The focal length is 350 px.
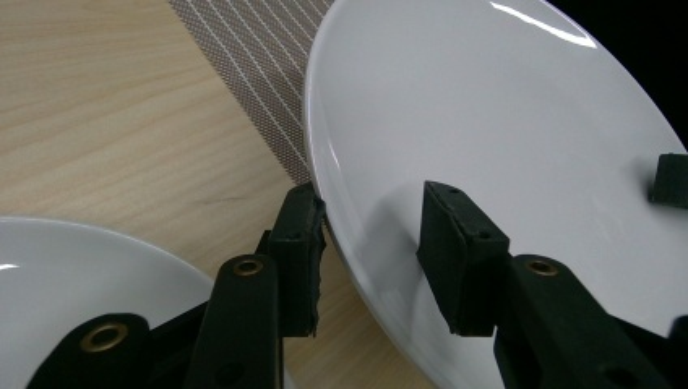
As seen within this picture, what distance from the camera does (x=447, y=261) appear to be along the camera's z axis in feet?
0.268

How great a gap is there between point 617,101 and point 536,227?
0.099 meters

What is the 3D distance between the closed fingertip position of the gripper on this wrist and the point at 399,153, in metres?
0.032

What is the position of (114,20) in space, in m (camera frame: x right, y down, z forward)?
(-0.129, -0.098, 0.197)

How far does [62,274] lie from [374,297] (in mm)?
113

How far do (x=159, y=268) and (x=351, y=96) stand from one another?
96mm

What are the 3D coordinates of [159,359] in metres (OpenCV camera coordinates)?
(-0.032, 0.029, 0.061)

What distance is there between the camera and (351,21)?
13.7cm

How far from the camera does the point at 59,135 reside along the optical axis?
15.9 cm

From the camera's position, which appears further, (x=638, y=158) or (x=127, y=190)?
(x=638, y=158)

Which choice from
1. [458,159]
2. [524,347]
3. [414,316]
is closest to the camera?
[524,347]

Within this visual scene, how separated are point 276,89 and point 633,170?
20.3cm

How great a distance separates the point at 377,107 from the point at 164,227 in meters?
0.109

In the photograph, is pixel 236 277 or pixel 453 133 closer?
pixel 236 277

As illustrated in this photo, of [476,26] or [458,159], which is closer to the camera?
[458,159]

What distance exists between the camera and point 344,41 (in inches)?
5.18

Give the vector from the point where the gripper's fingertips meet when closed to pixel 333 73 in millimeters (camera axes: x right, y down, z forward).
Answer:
(-14, -49, 10)

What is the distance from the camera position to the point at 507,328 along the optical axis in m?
0.070

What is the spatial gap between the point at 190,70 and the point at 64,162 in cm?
8.3

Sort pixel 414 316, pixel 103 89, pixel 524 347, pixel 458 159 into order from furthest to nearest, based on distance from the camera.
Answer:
pixel 103 89
pixel 458 159
pixel 414 316
pixel 524 347

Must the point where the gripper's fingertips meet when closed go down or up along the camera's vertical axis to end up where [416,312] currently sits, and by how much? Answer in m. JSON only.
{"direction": "down", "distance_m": 0.025}

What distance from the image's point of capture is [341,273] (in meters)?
0.184

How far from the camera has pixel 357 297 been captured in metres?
0.181

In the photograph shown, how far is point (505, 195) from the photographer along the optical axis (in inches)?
6.28

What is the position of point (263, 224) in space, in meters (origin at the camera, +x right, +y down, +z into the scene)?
(-0.040, 0.016, 0.180)

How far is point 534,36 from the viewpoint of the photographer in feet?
0.625

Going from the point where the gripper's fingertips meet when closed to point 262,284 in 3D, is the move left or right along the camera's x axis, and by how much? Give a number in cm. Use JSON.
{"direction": "left", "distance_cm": 2.5}
